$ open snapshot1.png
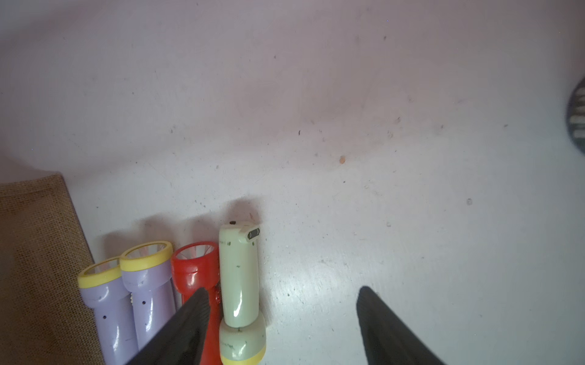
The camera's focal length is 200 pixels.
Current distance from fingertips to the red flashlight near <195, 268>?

0.124 metres

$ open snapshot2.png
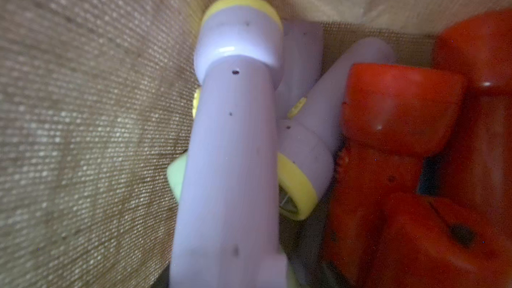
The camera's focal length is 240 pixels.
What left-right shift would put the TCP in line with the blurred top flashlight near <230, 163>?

Left: 0.008 metres

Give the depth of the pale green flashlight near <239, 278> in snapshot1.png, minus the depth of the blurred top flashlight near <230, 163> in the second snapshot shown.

0.108 metres

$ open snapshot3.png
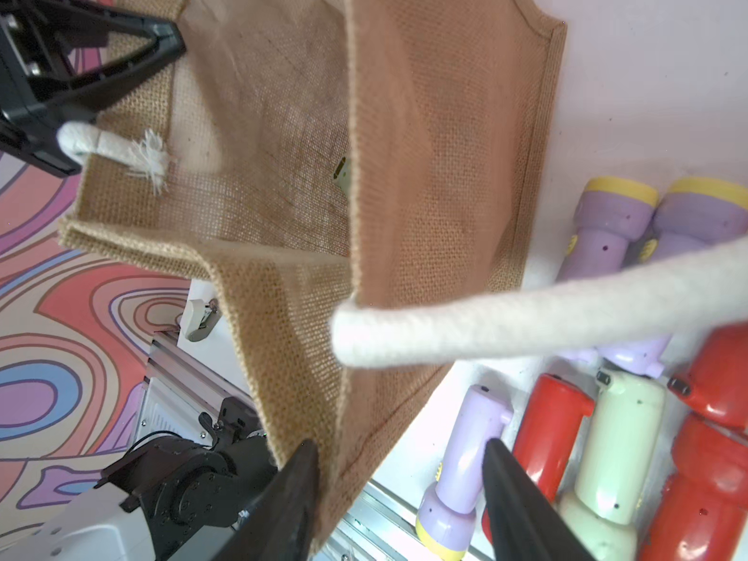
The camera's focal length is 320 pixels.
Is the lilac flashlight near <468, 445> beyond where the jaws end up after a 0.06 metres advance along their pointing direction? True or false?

True

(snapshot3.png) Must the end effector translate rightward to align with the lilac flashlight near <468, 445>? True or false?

True

